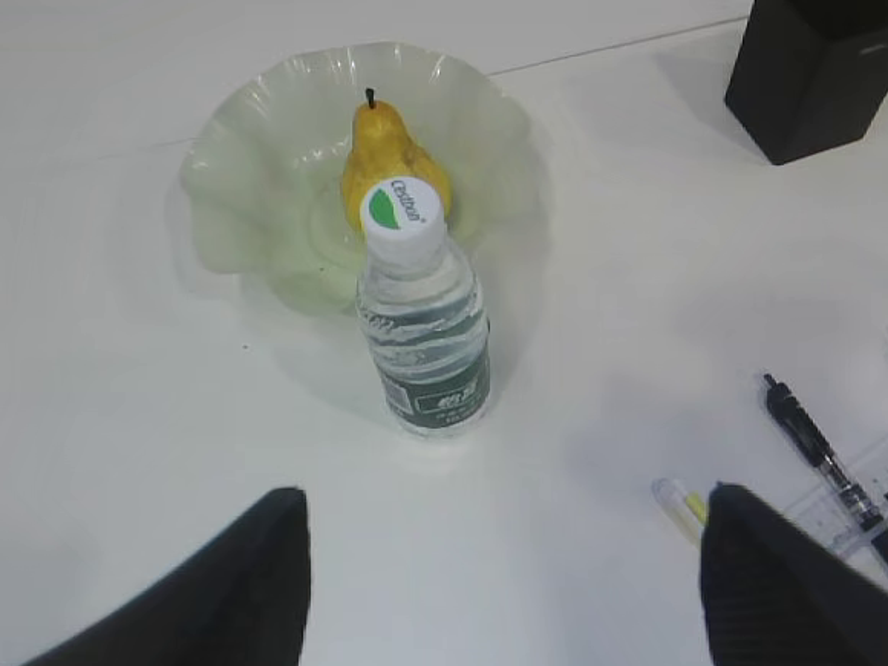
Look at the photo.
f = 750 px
The plate at (247, 201) sideways from the fingers: how far?
6.4 in left.
Am I, at my fingertips, closer than 5 in to the bottle at (426, 322)?
No.
Does the pear at (380, 146) appear on the left or right relative to the tool tip?
Left.
I'd like the distance from the camera to the pear at (380, 146).
17.3 in.
